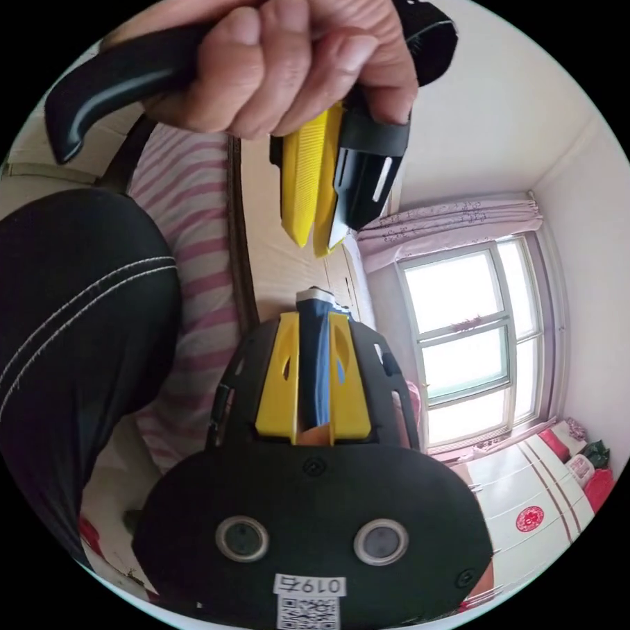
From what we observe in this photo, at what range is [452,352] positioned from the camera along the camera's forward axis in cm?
303.4

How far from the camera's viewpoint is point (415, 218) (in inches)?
103.13

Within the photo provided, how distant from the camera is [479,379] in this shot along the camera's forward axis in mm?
2888

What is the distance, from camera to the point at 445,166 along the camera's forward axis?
1774mm

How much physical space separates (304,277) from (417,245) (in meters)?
2.912

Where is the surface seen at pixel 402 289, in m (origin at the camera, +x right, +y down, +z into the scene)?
(1.452, -0.418, 3.027)

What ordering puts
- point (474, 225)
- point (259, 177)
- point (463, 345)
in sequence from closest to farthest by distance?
1. point (259, 177)
2. point (474, 225)
3. point (463, 345)

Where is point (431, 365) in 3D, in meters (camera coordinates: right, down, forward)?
(2.143, 0.932, 3.164)

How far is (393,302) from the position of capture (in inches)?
121.11

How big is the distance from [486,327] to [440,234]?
190.1 centimetres

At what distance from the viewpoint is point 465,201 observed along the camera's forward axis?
233.0 centimetres

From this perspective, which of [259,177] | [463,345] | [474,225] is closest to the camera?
[259,177]

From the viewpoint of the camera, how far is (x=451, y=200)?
2.456m

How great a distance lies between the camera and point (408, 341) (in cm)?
305.2

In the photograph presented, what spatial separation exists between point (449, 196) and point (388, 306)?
213.0 centimetres

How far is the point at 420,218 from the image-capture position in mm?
2594

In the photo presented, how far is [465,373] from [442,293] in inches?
63.37

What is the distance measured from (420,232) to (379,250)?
2.319ft

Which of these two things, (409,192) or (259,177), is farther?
(409,192)

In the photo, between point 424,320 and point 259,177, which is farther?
point 424,320

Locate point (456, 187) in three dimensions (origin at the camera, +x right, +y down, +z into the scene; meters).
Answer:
(2.191, -1.954, 2.157)

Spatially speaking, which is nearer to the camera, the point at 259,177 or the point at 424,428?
the point at 259,177

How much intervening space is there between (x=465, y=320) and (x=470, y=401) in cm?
163.3
